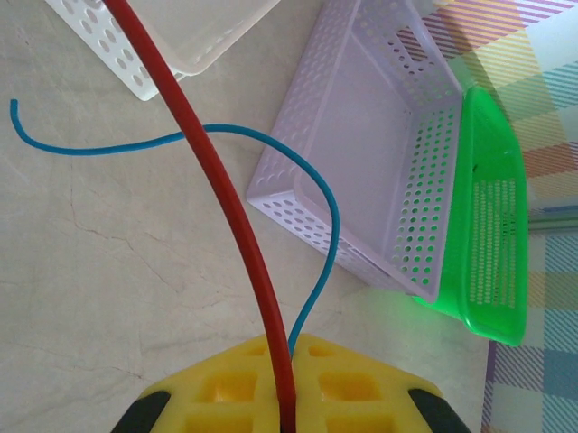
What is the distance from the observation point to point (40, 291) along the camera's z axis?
22.7 centimetres

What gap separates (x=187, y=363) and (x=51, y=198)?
163mm

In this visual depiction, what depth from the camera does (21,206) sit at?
22.5 cm

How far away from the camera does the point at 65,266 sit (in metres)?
0.238

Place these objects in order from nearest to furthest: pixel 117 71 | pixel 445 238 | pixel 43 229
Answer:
pixel 43 229
pixel 117 71
pixel 445 238

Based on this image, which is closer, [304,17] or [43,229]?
[43,229]

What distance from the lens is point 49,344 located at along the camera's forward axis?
228 millimetres

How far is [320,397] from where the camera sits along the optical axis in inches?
2.43

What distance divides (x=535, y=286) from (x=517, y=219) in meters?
0.267

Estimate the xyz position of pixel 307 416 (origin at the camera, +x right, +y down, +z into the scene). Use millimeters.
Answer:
(4, 32, 56)

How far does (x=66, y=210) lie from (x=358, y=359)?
0.779ft

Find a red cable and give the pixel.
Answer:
(228, 194)

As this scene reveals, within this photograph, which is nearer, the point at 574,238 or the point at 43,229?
the point at 43,229

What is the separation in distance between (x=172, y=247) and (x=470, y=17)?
1.724 feet

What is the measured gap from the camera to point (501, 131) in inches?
24.37

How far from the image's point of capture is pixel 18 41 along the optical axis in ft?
0.762

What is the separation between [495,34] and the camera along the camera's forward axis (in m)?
0.517

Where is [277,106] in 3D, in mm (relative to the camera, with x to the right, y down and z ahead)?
(-7, -120, 385)
